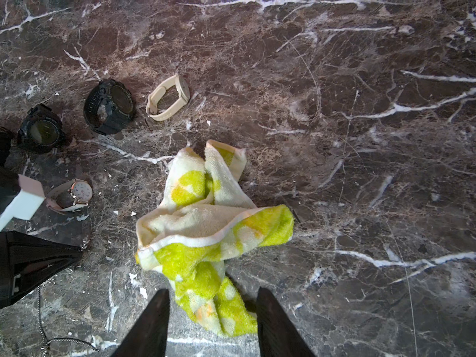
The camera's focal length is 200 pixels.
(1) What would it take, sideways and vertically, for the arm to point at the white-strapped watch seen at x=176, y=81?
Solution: Move the gripper 4.9 centimetres left and 8.3 centimetres up.
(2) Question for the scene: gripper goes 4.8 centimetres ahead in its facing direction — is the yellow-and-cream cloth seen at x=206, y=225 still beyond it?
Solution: Yes
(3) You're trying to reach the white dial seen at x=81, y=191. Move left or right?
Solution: left
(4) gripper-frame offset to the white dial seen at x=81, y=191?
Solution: The TCP reaches the white dial seen at x=81, y=191 after a tool-frame translation of 19.0 centimetres left, 5.1 centimetres down and 19.1 centimetres forward.
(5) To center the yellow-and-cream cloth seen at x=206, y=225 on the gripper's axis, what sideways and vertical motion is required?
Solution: The alignment correction needed for the yellow-and-cream cloth seen at x=206, y=225 in the tool frame is 0.5 centimetres left and 3.3 centimetres down.
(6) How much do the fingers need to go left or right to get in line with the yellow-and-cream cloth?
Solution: Probably 0.5 centimetres left.
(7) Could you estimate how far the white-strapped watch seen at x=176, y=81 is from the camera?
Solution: It's about 27.2 centimetres away.
